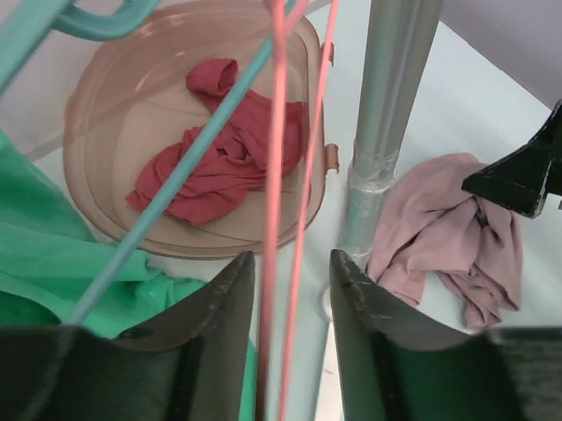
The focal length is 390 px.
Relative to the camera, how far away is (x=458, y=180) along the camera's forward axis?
52.7cm

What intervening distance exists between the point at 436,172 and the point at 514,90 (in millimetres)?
261

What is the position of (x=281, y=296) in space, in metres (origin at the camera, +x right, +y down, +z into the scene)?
(0.002, 0.118, 0.531)

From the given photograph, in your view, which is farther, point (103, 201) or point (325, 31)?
point (325, 31)

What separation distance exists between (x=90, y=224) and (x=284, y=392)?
31.5 centimetres

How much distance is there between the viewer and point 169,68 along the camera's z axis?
2.177 ft

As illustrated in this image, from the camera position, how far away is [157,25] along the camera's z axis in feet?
2.018

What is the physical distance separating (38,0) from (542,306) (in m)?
0.607

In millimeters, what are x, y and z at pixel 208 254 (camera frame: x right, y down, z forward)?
(-88, 54, 479)

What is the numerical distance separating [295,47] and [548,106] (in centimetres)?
46.3

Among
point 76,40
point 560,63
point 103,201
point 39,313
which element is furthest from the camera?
point 560,63

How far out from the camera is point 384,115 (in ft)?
0.461

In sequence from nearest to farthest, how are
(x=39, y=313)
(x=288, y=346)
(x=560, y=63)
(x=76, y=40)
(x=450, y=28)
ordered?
(x=39, y=313)
(x=288, y=346)
(x=76, y=40)
(x=560, y=63)
(x=450, y=28)

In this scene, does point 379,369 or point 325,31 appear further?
point 325,31

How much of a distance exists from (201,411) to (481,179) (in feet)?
1.218

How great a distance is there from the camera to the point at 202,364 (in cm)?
6.7

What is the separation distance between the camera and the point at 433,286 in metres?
0.523

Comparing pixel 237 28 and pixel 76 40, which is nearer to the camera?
pixel 76 40

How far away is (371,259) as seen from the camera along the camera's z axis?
47.9 centimetres

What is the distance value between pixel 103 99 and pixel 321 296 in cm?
43.3

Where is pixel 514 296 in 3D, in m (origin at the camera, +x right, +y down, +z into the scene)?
(0.298, 0.110, 0.480)

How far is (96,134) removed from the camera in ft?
1.888

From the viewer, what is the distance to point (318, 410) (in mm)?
455
